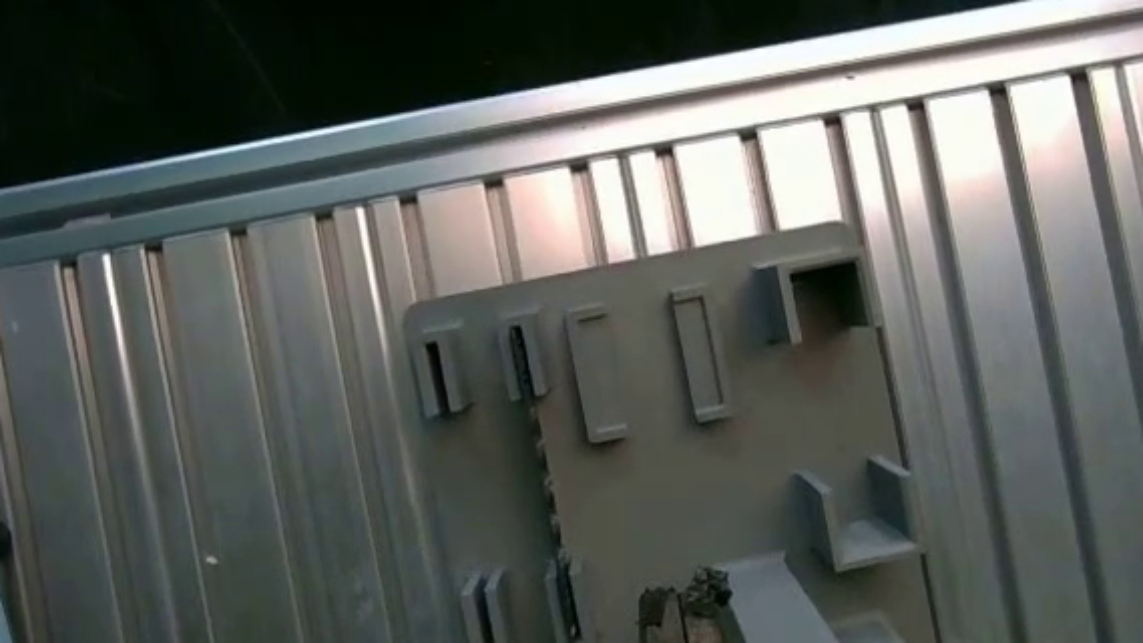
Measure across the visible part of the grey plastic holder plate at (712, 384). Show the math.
Actual size ≈ 20.7 cm
Opposite edges: (444, 536), (898, 452)
Size in pixels = sqrt((898 - 444)^2 + (536 - 452)^2) = 462 px
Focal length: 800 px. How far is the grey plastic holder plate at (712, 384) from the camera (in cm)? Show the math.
Distance from the camera = focal length * actual size / size in pixels = 800 * 20.7 / 462 = 35.8 cm
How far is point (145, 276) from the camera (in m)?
0.362
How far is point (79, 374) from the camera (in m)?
0.359
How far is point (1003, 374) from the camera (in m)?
0.365
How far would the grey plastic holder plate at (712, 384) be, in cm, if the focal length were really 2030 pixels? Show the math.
Distance from the camera = focal length * actual size / size in pixels = 2030 * 20.7 / 462 = 91.0 cm
